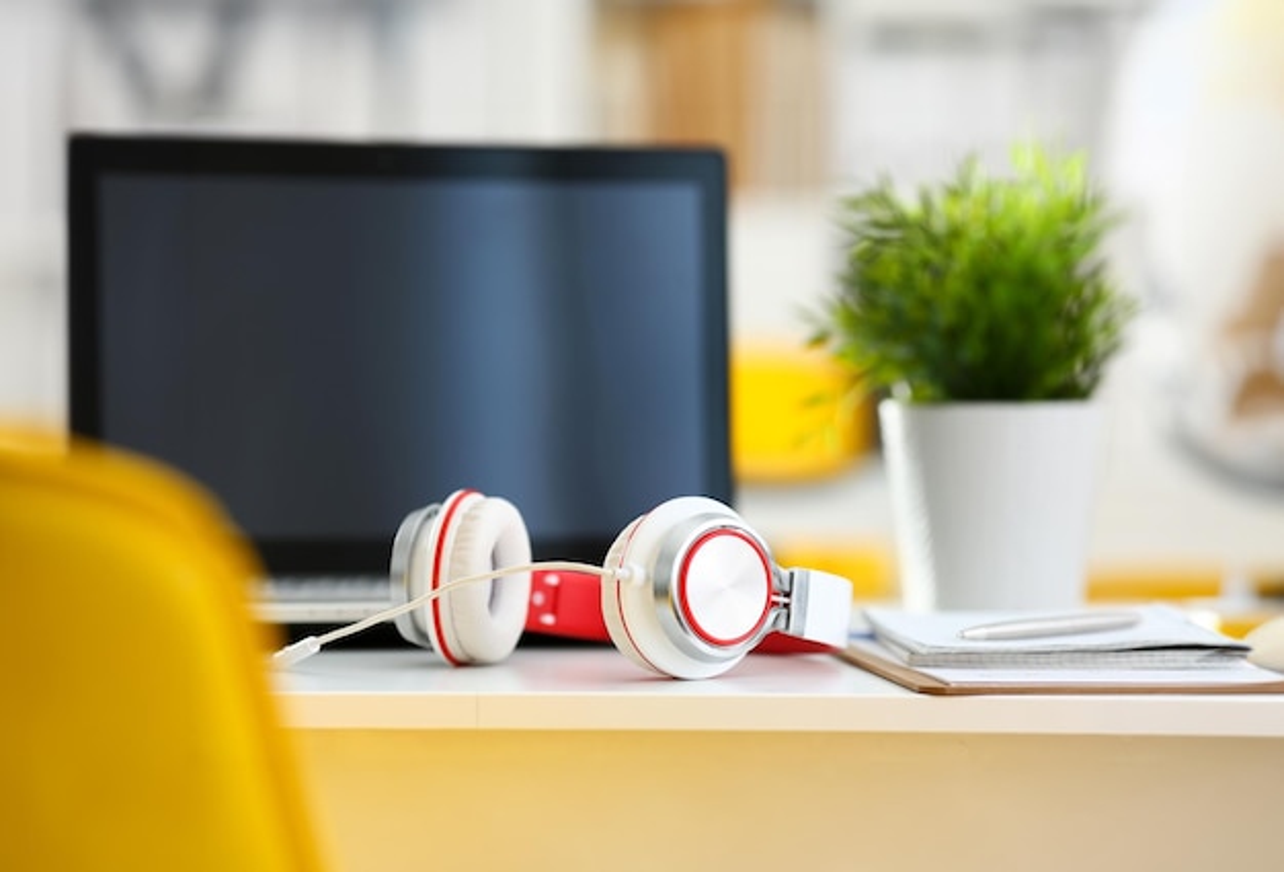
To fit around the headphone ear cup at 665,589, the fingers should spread 0.07 metres.
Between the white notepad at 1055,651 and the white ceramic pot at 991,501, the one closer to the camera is the white notepad.
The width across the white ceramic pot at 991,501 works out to 0.11 metres.
